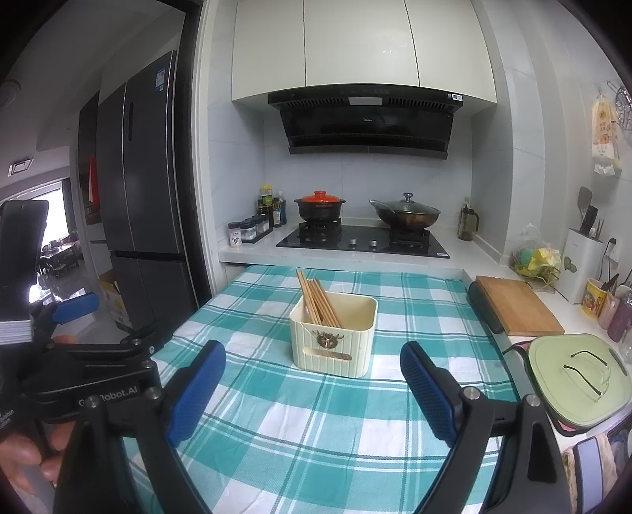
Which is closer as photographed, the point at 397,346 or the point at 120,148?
the point at 397,346

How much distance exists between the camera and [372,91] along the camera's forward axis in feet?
2.606

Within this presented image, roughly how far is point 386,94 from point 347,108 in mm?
252

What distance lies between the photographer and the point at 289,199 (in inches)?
57.54

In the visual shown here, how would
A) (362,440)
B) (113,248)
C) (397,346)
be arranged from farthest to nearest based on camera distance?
(113,248) → (397,346) → (362,440)

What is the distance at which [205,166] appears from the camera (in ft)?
2.833

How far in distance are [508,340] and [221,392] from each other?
643 mm

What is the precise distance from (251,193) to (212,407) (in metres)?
1.150

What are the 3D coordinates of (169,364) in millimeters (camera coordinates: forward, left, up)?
(475, 336, -215)

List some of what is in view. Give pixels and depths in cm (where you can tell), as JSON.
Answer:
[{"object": "chopsticks", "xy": [318, 302], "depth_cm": 52.8}, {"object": "holder", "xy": [334, 334], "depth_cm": 42.3}, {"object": "green lidded appliance", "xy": [576, 383]}, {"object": "wooden cutting board", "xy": [518, 304], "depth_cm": 49.9}, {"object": "red-lidded pot", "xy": [320, 206], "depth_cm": 108.7}, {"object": "wok", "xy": [404, 215], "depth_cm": 95.0}]

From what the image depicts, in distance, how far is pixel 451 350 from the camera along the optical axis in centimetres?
49.6

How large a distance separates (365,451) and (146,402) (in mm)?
362

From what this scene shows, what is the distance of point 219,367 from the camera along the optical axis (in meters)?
0.112

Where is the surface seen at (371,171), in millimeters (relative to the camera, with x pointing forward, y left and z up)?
(1277, -340, 581)

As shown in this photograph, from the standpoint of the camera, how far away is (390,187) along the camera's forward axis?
128.3cm

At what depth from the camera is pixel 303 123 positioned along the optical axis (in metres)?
1.090

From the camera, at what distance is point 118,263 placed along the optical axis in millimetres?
1238

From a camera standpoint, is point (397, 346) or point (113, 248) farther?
point (113, 248)
